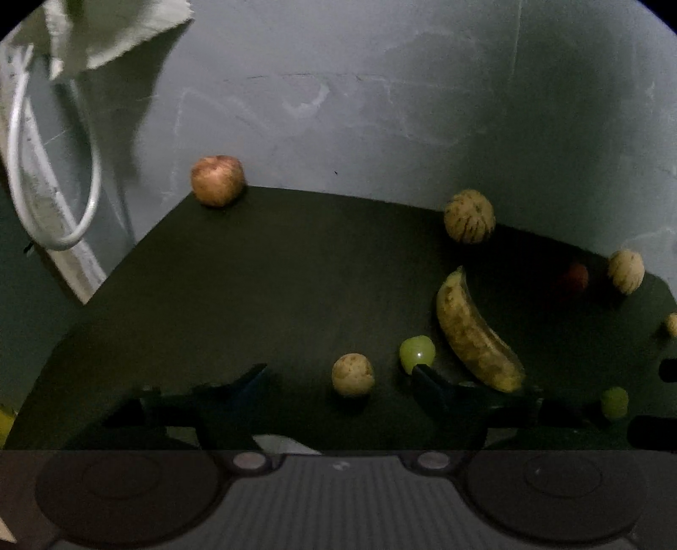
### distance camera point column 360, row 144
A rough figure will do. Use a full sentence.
The range from the camera to point column 360, row 144 is 0.31 metres.

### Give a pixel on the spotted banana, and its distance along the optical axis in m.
column 474, row 334, 0.19 metres

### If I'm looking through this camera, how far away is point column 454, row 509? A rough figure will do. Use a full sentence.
Point column 454, row 509 lies at roughly 0.04 metres from the camera.

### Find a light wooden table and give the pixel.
I don't see a light wooden table.

